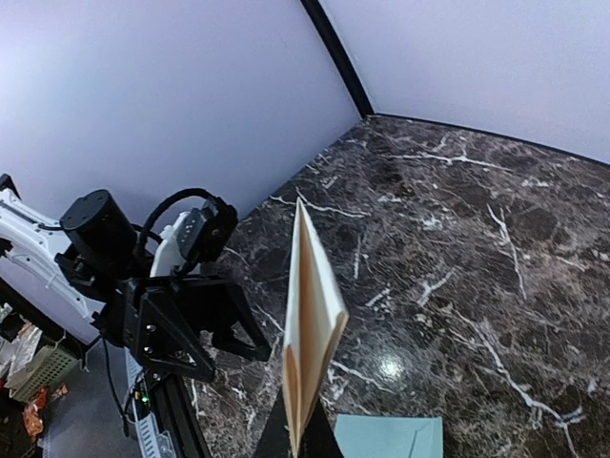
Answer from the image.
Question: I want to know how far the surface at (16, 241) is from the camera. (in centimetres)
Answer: I'd estimate 33.1cm.

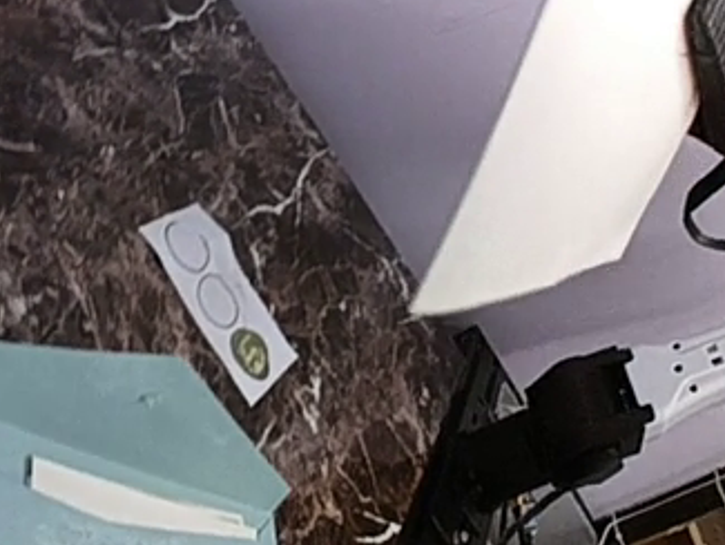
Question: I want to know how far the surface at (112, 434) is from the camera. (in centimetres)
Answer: I'd estimate 30.3cm.

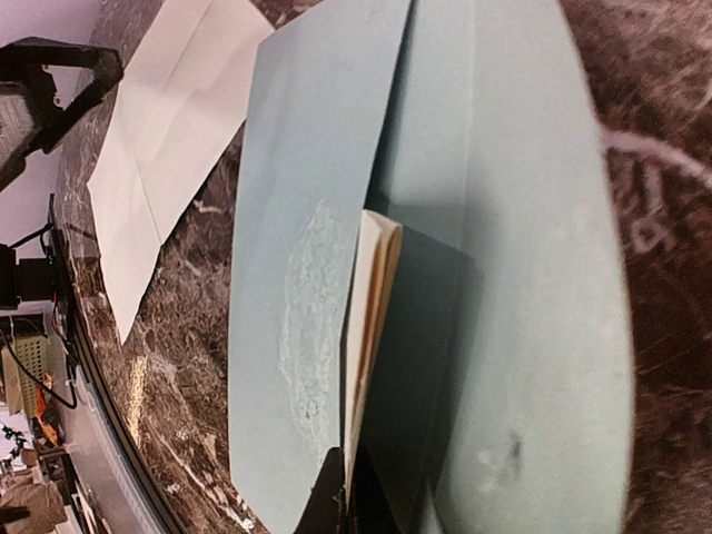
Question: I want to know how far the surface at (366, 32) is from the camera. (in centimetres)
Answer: I'd estimate 11.3cm.

